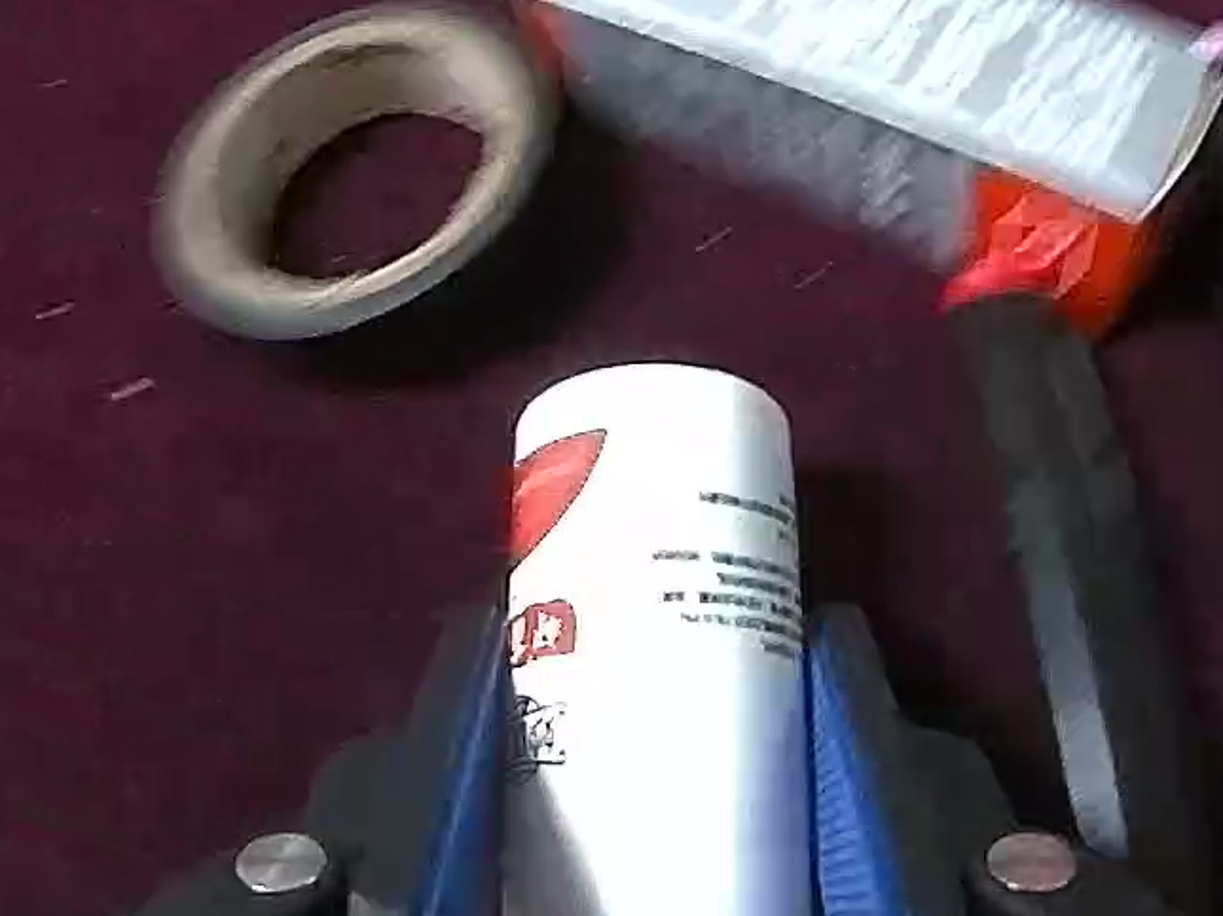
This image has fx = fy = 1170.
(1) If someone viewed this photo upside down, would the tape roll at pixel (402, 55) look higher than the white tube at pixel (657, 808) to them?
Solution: No.
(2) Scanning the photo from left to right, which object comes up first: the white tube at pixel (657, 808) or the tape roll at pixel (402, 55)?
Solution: The tape roll.
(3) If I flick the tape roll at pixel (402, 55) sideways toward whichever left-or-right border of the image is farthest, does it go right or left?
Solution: Right.
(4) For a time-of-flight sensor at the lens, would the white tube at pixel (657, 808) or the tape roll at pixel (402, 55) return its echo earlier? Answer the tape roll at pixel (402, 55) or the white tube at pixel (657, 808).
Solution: The white tube.
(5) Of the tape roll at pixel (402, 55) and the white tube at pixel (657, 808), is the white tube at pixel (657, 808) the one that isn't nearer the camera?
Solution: No.
